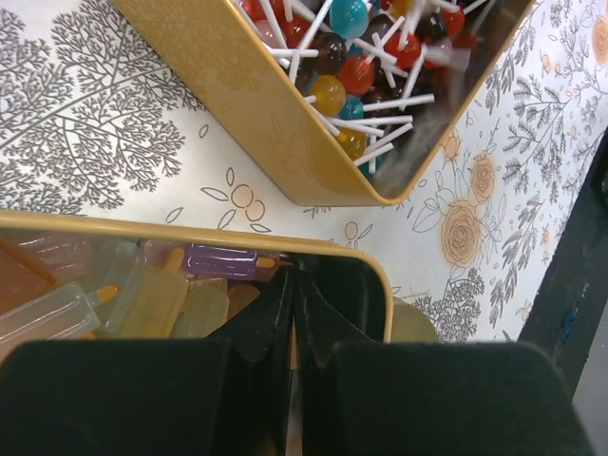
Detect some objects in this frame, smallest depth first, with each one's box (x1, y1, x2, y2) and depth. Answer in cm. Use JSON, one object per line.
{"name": "yellow bin", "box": [113, 0, 533, 206], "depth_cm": 10.4}
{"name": "clear popsicle", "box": [0, 282, 119, 359], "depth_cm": 11.1}
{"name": "clear popsicle", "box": [15, 232, 93, 284], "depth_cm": 11.3}
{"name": "clear popsicle", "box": [83, 240, 145, 333], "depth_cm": 12.0}
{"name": "clear popsicle", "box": [115, 248, 188, 338], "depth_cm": 12.4}
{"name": "purple popsicle", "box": [185, 243, 276, 280], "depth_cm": 12.9}
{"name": "clear popsicle", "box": [173, 287, 229, 338], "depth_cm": 13.1}
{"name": "blue lollipop", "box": [330, 0, 369, 40], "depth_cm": 13.6}
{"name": "red lollipop", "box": [280, 14, 311, 48], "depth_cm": 13.8}
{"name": "yellow lollipop", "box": [310, 75, 347, 117], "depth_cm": 14.0}
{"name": "red lollipop", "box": [337, 54, 375, 96], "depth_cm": 14.4}
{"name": "yellow lollipop", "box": [336, 128, 367, 161], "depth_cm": 14.9}
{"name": "blue lollipop", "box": [338, 95, 364, 121], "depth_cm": 14.9}
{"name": "red lollipop", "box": [385, 34, 421, 69], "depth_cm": 15.4}
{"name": "red lollipop", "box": [441, 9, 466, 37], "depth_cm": 16.2}

